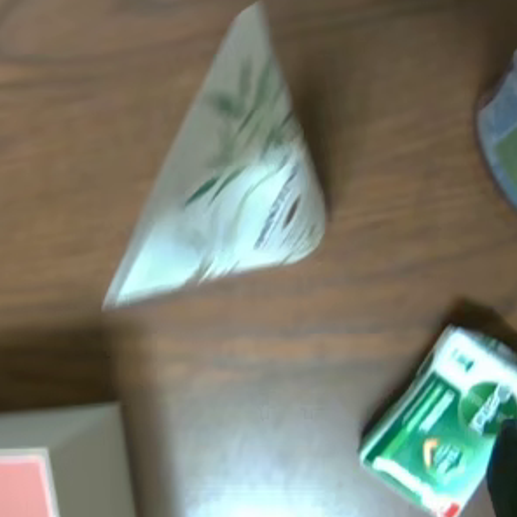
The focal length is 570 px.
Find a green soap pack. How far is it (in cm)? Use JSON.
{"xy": [432, 437], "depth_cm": 28.5}
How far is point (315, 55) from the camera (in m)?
0.33
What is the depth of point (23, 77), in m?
0.38
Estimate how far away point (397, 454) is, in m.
0.29
